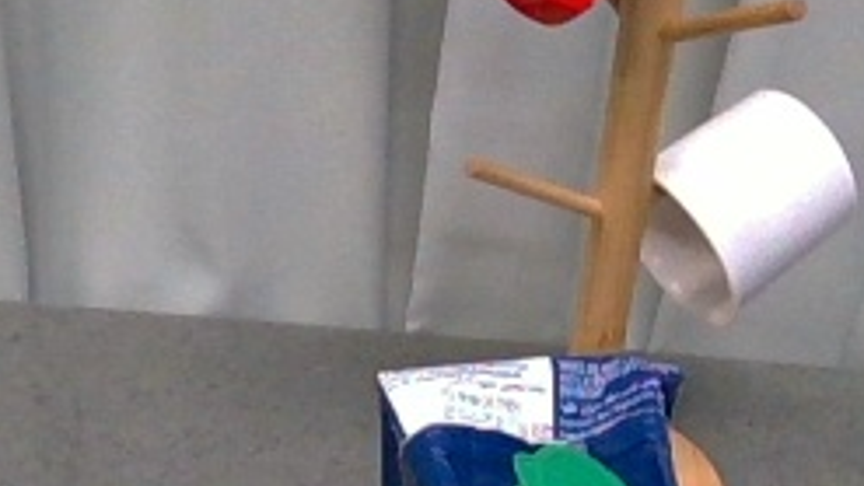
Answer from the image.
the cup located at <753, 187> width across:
87 mm
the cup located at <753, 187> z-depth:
518 mm
